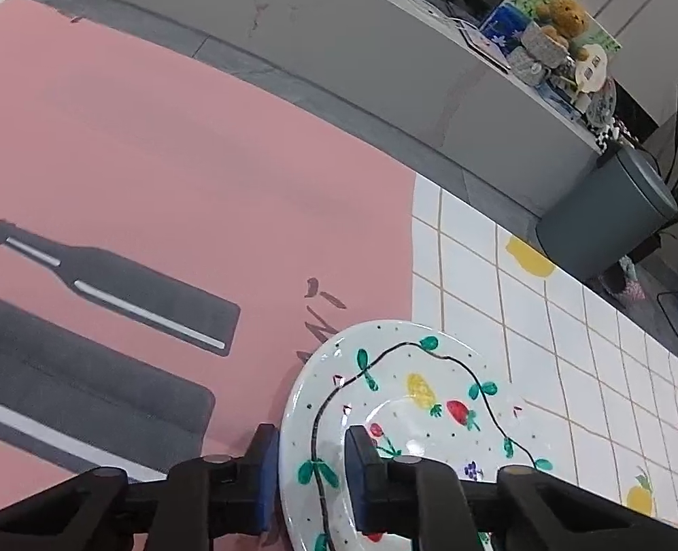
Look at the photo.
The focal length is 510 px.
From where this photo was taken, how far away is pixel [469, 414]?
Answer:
0.218 metres.
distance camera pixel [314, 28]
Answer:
1.157 metres.
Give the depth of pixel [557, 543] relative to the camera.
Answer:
0.064 metres.
